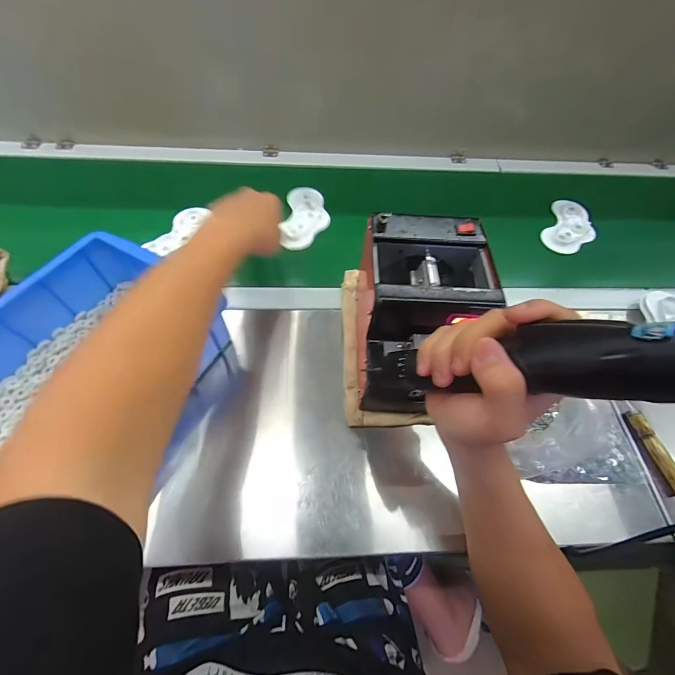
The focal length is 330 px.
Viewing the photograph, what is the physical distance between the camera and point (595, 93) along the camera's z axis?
3.258ft

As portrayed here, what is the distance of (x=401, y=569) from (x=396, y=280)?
1.927 ft

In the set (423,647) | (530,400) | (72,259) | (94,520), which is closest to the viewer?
(94,520)

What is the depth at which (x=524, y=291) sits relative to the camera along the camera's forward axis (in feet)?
2.41

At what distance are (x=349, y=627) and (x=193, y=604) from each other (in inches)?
7.63

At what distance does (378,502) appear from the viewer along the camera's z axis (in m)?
0.52

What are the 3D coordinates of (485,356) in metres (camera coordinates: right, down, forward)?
(0.088, 0.011, 0.198)

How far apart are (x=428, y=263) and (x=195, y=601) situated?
49.1 centimetres

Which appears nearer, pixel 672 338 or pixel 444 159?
pixel 672 338

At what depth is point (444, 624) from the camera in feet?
2.29

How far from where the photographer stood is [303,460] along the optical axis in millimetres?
566

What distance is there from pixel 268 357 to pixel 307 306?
14.5 centimetres

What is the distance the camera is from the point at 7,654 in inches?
5.51

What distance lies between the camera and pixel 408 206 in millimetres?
811

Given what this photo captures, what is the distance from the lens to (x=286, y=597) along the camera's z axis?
0.47 m

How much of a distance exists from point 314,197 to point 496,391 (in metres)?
0.51

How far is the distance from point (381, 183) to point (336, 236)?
0.25 m

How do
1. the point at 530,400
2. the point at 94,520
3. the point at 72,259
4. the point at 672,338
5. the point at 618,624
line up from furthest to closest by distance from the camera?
1. the point at 618,624
2. the point at 72,259
3. the point at 530,400
4. the point at 94,520
5. the point at 672,338

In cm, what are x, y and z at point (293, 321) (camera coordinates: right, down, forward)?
(-7.7, -2.7, 58.3)

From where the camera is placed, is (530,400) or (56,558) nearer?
(56,558)

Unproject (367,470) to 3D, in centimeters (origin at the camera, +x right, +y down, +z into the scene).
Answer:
(4.8, 21.3, 53.3)

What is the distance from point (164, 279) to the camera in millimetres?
258
